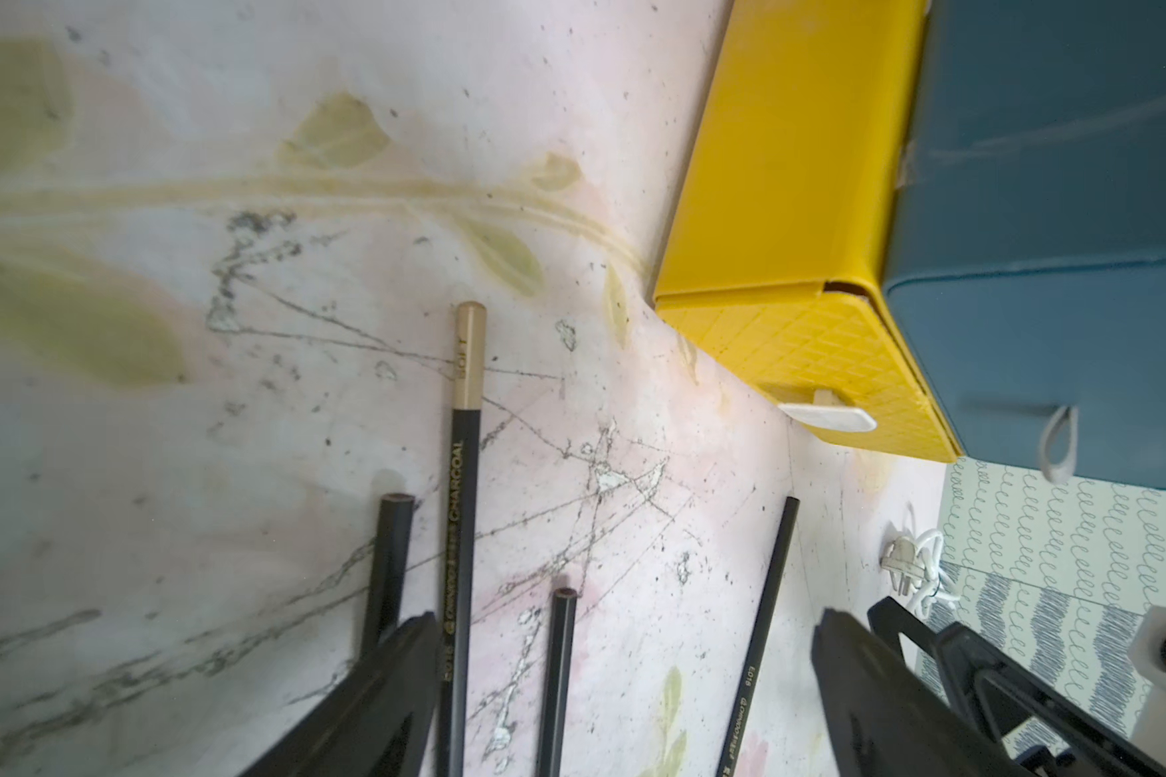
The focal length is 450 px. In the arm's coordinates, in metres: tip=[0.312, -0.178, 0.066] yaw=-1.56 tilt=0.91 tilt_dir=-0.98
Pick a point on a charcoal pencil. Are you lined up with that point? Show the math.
Charcoal pencil: at (460, 497)
Where the gripper would land if it went straight down: (502, 572)
Error right in the picture ≈ -0.016 m
Error up in the picture ≈ 0.025 m
Picture right, in the arm's axes = (cos(yaw), sin(yaw)) = (cos(-1.56), sin(-1.56)) = (0.011, -1.000)
Picture up, in the arm's axes = (-sin(yaw), cos(yaw)) = (1.000, 0.011)
Move = error right × picture right + error up × picture up = -0.016 × (0.011, -1.000) + 0.025 × (1.000, 0.011) = (0.025, 0.016) m
Target = tip + move = (0.312, -0.178) + (0.025, 0.016) = (0.337, -0.162) m
Length of the move = √(0.025² + 0.016²) = 0.030 m
Lined up (within 0.02 m)? 0.030 ≥ 0.02, so no
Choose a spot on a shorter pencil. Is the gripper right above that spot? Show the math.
Shorter pencil: at (561, 677)
Where the gripper would land if it went straight down: (502, 572)
Error right in the picture ≈ 0.019 m
Error up in the picture ≈ -0.036 m
Picture right, in the arm's axes = (cos(yaw), sin(yaw)) = (cos(-1.56), sin(-1.56)) = (0.011, -1.000)
Picture up, in the arm's axes = (-sin(yaw), cos(yaw)) = (1.000, 0.011)
Move = error right × picture right + error up × picture up = 0.019 × (0.011, -1.000) + (-0.036) × (1.000, 0.011) = (-0.036, -0.019) m
Target = tip + move = (0.312, -0.178) + (-0.036, -0.019) = (0.276, -0.197) m
Length of the move = √((-0.036)² + (-0.019)²) = 0.041 m
Lined up (within 0.02 m)? 0.041 ≥ 0.02, so no
